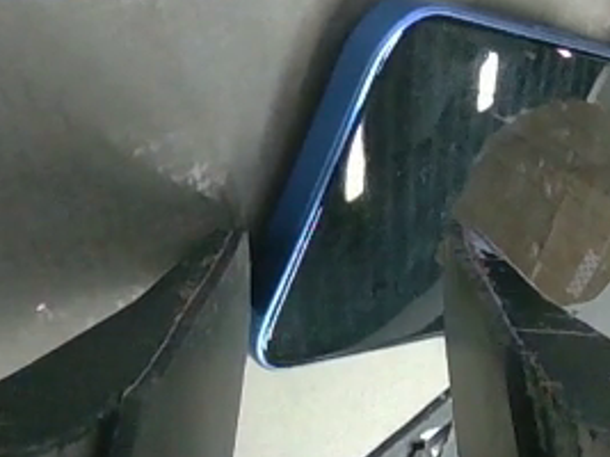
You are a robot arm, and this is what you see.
Say the depth of the spot at pixel column 355, row 439. Answer in centimeters. Format: JSON
=> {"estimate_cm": 22.0}
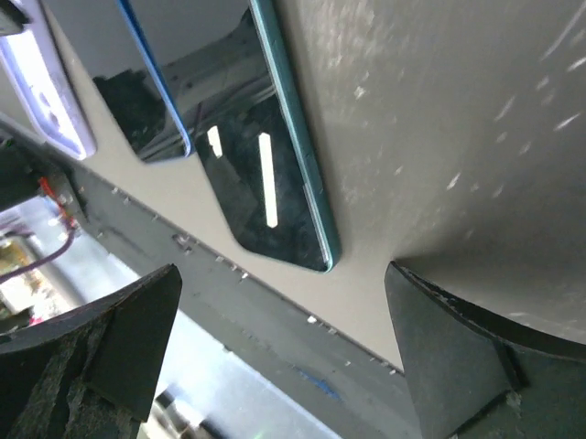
Say the depth of the spot at pixel column 378, row 101. Answer in centimeters. Format: JSON
=> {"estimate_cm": 11.4}
